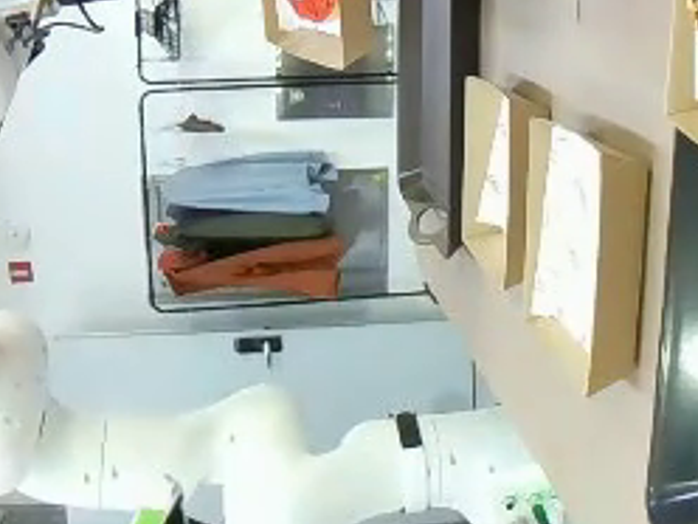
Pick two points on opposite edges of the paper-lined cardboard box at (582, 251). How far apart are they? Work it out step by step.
True size ≈ 14.8 cm
Edges: (575, 378), (590, 139)
Apparent size = √((590 − 575)² + (378 − 139)²) = 239 px
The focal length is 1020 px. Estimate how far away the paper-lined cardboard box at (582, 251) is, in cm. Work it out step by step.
Distance = focal length × true size / apparent size = 1020 × 14.8 / 239 = 63.2 cm
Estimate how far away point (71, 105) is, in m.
4.185
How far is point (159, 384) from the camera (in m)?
4.522
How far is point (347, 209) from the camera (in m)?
4.527
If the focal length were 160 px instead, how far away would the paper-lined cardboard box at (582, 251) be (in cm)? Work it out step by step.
Distance = focal length × true size / apparent size = 160 × 14.8 / 239 = 9.9 cm
